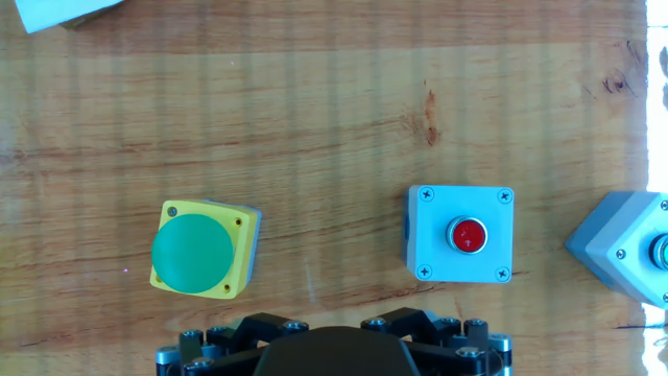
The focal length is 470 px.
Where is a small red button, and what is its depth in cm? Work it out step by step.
Location: (470, 234)
Endpoints: (452, 236), (485, 236)
Apparent size = 485 - 452 = 33 px
Physical size ≈ 2.5 cm
Distance from the camera = focal length × physical size / apparent size = 470 × 2.5 / 33 = 35.6 cm
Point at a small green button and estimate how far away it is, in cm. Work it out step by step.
Location: (193, 250)
Endpoints: (163, 281), (220, 224)
Apparent size = √((220 - 163)² + (281 - 224)²) = 81 px
Physical size ≈ 6.1 cm
Distance from the camera = focal length × physical size / apparent size = 470 × 6.1 / 81 = 35.4 cm
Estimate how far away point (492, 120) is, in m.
0.450
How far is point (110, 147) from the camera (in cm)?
44.5
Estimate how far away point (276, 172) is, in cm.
44.8
